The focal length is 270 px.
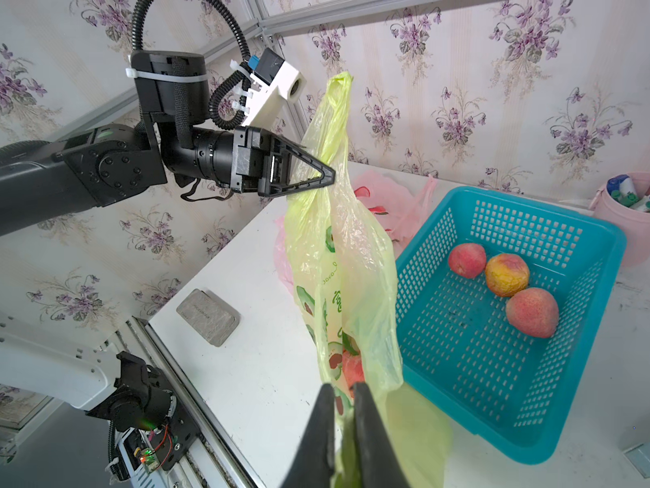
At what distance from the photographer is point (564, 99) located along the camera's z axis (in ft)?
1.581

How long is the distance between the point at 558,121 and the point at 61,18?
3.113 feet

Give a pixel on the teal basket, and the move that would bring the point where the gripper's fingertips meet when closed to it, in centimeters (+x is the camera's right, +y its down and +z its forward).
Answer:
(579, 236), offset (40.3, -6.1, 32.1)

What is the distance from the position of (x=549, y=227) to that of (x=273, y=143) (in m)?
0.464

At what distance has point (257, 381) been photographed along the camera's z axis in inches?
20.63

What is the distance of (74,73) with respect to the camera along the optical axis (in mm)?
554

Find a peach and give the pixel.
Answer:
(354,367)

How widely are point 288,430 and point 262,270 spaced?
34.7 cm

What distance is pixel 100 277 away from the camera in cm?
68.7

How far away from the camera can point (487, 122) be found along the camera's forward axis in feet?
1.921

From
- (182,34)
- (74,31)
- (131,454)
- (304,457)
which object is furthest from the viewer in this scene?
(182,34)

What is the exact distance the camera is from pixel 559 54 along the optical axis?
1.467ft

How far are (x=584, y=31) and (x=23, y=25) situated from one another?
3.073 feet

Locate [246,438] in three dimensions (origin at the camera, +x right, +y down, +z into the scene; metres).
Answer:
(-0.130, 0.304, 0.468)

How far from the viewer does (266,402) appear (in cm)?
49.4

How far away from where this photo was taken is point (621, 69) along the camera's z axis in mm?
414

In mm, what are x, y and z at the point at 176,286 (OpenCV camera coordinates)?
(-432, 115, 826)

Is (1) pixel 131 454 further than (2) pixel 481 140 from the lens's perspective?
No
